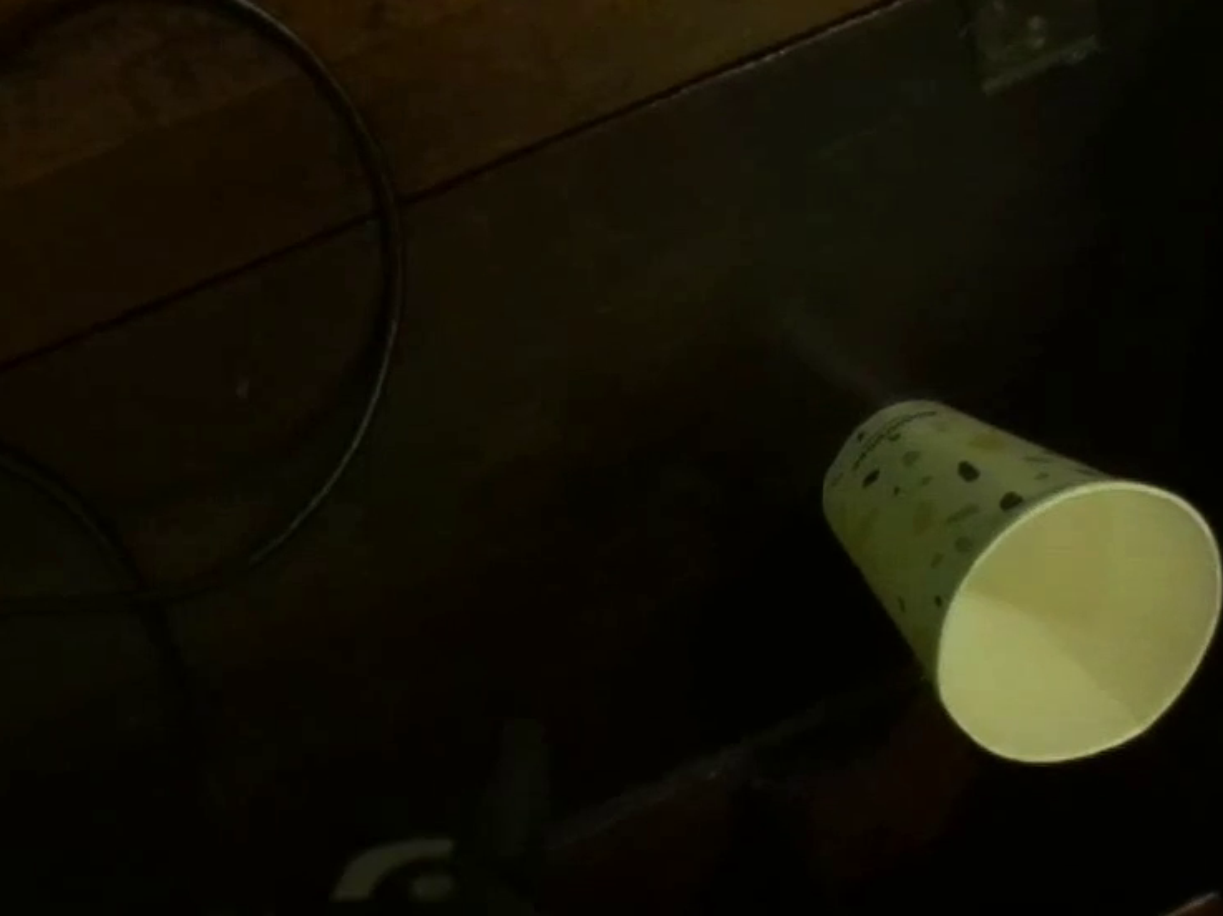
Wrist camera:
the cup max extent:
115 mm
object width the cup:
76 mm
